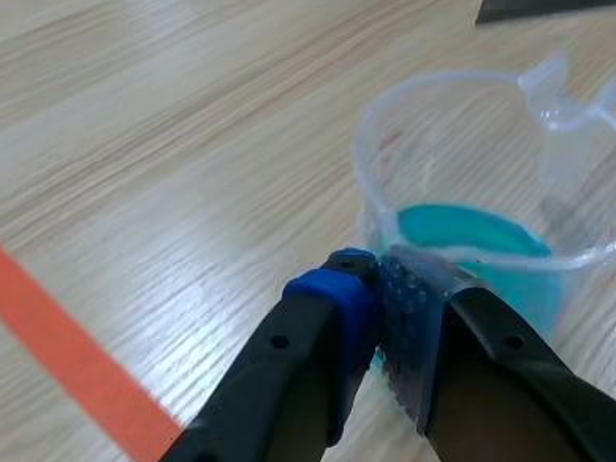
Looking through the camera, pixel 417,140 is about 233 mm away.
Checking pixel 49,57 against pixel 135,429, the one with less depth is pixel 135,429.
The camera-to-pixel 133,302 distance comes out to 256 mm.
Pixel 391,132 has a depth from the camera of 222 mm.
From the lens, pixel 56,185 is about 303 mm away.
